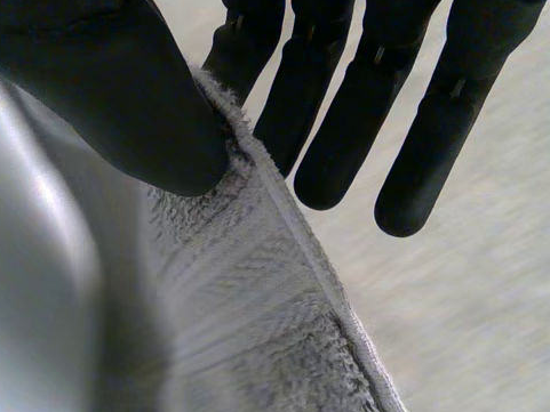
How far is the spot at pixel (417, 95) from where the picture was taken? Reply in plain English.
The depth is 54.7 centimetres.
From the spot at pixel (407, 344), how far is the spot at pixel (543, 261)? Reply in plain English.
About 17.6 centimetres, straight-line.
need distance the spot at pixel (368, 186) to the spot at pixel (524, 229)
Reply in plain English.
Just about 17.9 centimetres.
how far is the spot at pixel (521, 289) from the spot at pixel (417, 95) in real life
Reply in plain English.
Somewhere around 25.3 centimetres.
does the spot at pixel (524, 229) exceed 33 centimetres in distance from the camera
Yes
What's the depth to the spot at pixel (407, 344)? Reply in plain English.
Somewhere near 53.5 centimetres.
